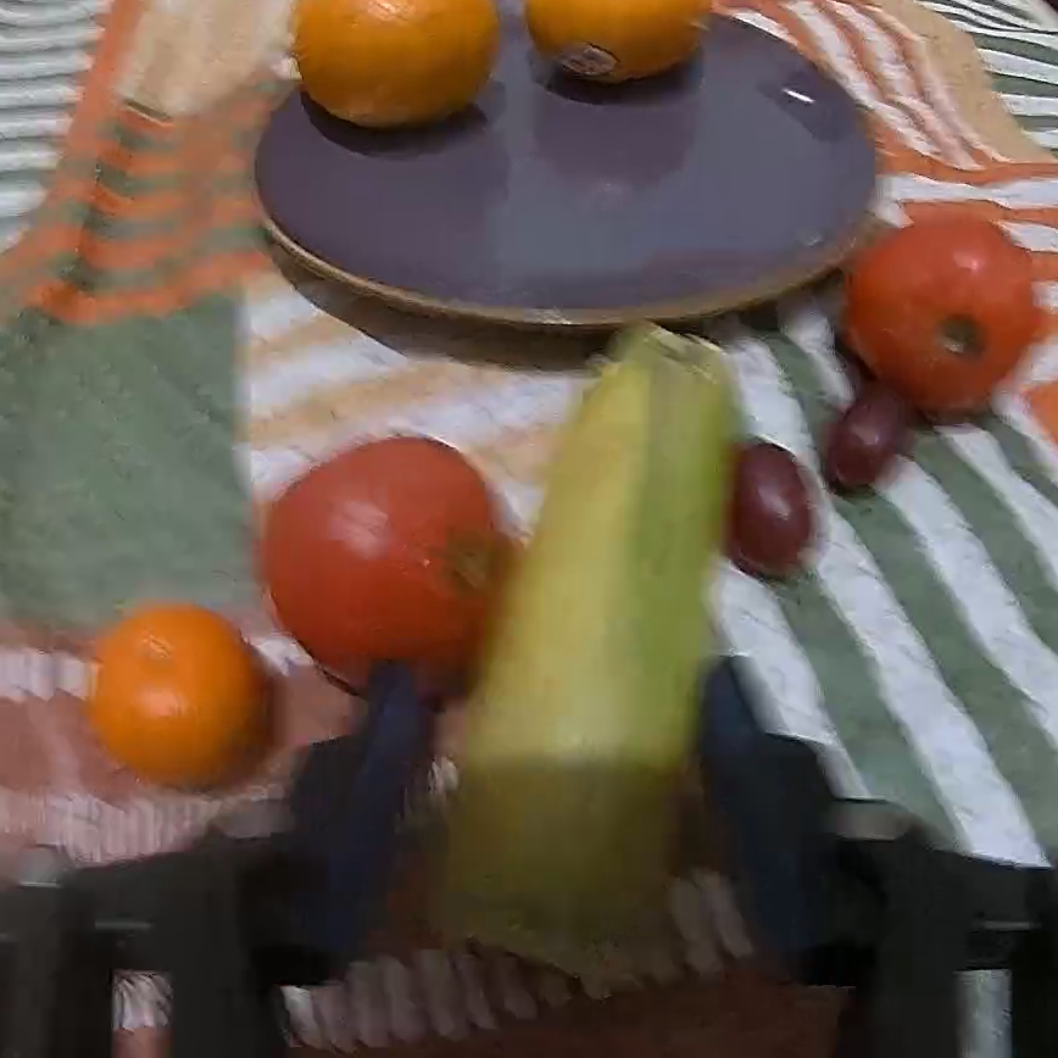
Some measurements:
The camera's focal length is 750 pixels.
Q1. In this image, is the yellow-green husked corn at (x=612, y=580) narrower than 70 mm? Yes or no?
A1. Yes

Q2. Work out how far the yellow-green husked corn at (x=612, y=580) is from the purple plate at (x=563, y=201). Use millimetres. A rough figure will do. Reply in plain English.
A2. The yellow-green husked corn at (x=612, y=580) and the purple plate at (x=563, y=201) are 132 mm apart.

